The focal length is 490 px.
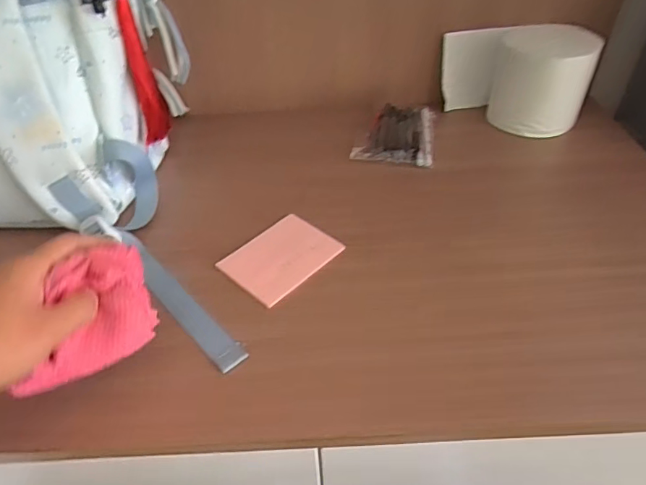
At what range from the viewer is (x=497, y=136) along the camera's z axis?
2.095 ft

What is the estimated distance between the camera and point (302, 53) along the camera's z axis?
0.663 m

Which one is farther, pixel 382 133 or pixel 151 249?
pixel 382 133

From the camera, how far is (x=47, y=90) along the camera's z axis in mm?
425

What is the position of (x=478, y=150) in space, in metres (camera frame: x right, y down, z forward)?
(0.193, -0.114, 0.614)

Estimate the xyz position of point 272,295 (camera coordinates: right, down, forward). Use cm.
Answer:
(-4.6, 4.8, 44.3)

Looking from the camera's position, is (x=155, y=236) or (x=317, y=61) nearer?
(x=155, y=236)

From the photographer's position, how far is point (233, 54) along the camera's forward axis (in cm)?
66.2

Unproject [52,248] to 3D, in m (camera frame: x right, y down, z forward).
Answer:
(-0.182, 0.004, 0.328)

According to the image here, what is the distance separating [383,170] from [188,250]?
24.3cm

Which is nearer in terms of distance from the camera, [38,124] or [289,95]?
[38,124]

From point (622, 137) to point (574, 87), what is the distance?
0.102 m

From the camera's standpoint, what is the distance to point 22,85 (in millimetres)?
419

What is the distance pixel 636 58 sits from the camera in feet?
2.287

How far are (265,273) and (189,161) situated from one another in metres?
0.220

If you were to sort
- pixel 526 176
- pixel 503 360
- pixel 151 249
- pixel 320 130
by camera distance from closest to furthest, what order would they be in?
pixel 503 360
pixel 151 249
pixel 526 176
pixel 320 130

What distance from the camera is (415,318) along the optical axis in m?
0.440

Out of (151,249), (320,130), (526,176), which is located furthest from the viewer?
(320,130)

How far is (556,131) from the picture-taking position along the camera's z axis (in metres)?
0.626

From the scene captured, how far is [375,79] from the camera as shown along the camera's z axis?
674mm

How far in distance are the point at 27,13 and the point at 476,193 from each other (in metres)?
0.464

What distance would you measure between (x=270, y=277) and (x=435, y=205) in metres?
0.199

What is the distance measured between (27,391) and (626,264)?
49.1 cm
